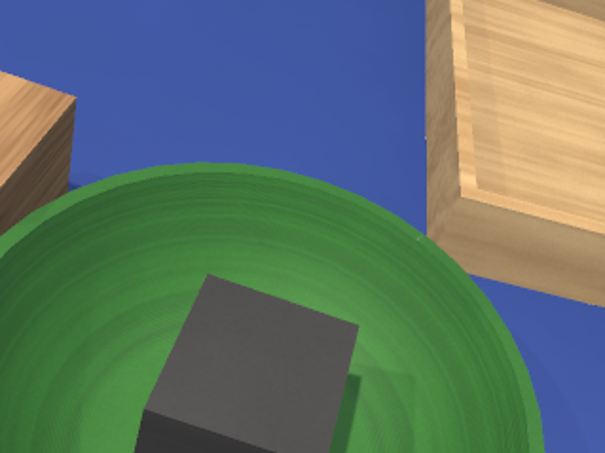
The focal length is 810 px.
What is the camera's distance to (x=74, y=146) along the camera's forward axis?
0.695 feet

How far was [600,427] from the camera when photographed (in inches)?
7.43

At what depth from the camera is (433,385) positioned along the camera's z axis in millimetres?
167

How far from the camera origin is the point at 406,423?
0.547 feet

